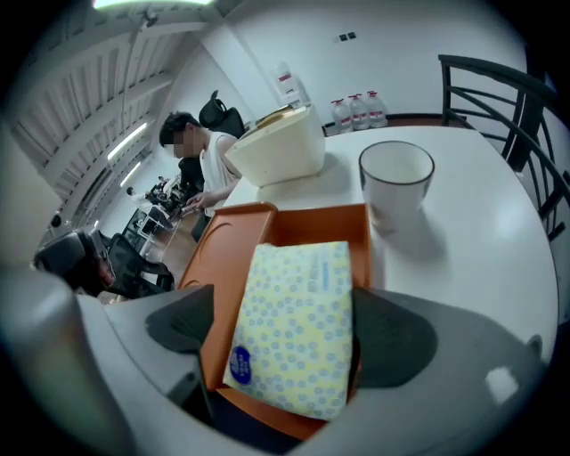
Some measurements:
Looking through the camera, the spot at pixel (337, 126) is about 1811 mm away.
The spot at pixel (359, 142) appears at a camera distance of 290 mm.
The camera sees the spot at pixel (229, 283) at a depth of 147 mm.
